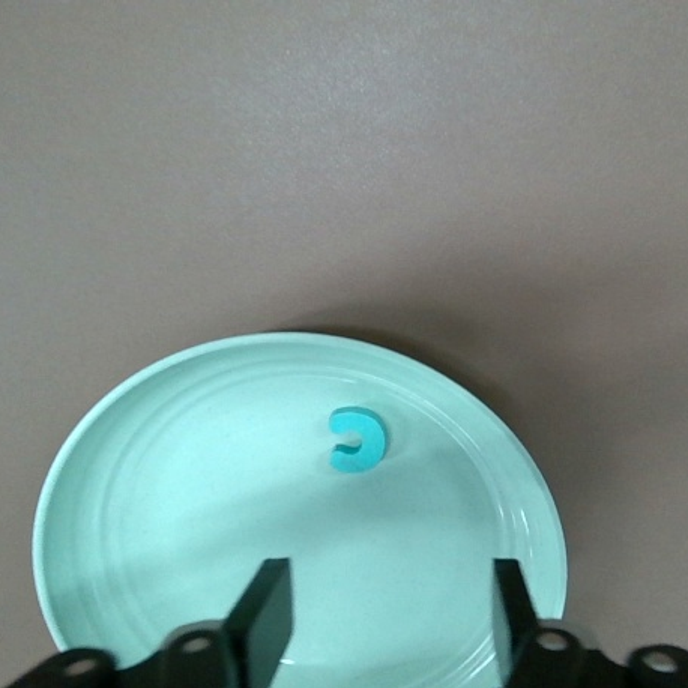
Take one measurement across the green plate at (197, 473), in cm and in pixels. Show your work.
Actual size ≈ 19.0 cm
Edges: (35, 527), (559, 527)
Size in pixels = 559 - 35 = 524 px
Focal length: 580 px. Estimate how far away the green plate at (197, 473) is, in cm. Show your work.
Distance = focal length · actual size / size in pixels = 580 · 19.0 / 524 = 21.0 cm
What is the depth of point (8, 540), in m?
0.24
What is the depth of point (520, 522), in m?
0.22
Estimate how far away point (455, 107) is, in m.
0.20
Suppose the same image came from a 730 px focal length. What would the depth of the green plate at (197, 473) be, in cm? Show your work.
Distance = focal length · actual size / size in pixels = 730 · 19.0 / 524 = 26.5 cm
